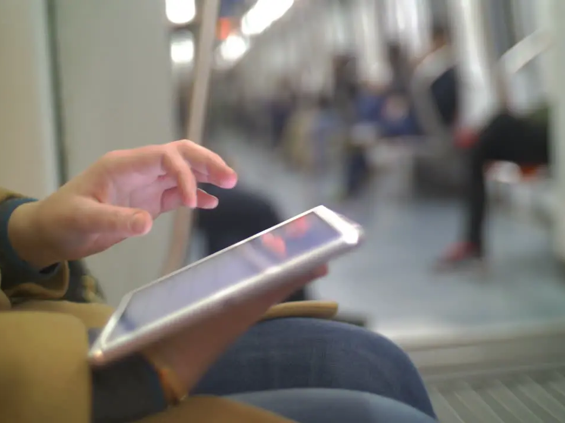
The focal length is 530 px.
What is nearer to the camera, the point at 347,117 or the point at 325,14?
the point at 347,117

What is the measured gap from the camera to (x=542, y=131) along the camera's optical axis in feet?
5.60

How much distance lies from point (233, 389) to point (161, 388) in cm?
15

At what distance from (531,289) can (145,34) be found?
1.28 m

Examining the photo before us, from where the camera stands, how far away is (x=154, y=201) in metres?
0.47

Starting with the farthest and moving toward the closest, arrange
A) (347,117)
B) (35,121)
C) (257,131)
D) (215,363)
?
(257,131) → (347,117) → (35,121) → (215,363)

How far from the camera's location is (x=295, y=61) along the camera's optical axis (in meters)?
4.11

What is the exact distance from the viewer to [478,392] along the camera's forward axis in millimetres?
912

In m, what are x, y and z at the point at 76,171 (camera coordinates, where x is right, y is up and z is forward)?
(-0.37, 0.07, 0.97)

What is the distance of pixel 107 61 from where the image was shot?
987 millimetres

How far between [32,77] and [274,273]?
0.74m

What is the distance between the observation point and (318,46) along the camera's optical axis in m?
3.84

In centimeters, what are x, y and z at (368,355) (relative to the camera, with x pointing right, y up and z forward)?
(7, -12, 46)

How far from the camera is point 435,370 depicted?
101cm

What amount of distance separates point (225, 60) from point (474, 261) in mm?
1156

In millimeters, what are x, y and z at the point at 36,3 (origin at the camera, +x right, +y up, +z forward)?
(-393, 333, 873)

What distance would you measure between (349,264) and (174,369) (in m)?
1.78

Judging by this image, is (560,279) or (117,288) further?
(560,279)

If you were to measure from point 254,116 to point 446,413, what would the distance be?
11.6ft

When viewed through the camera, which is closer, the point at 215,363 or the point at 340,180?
the point at 215,363

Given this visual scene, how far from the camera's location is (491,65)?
2.53 metres

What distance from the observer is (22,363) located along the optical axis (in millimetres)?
274

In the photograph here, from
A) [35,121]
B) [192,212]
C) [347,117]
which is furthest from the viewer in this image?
[347,117]
